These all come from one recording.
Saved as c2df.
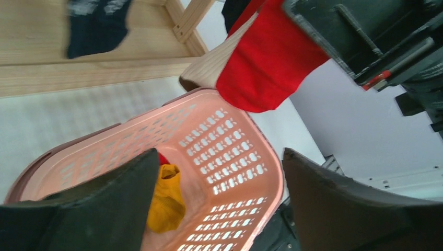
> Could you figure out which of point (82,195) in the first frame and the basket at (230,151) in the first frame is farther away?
The basket at (230,151) in the first frame
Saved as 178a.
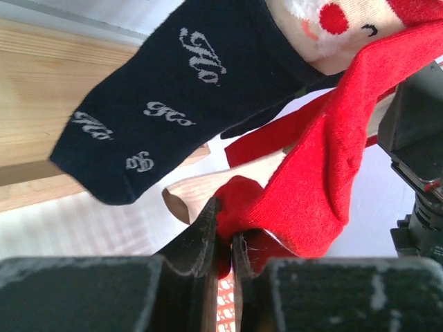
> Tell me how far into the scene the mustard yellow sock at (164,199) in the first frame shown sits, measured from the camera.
0.36 m
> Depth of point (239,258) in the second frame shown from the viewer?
0.08 m
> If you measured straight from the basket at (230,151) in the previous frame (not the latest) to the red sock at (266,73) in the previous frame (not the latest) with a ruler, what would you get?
0.20 m
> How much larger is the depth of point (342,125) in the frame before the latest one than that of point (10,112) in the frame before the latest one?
0.48 m
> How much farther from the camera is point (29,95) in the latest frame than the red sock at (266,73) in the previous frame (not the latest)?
0.22 m
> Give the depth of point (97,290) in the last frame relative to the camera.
0.03 m
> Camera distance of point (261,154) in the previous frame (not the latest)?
0.36 m
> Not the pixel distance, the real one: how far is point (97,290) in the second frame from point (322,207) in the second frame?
0.11 m
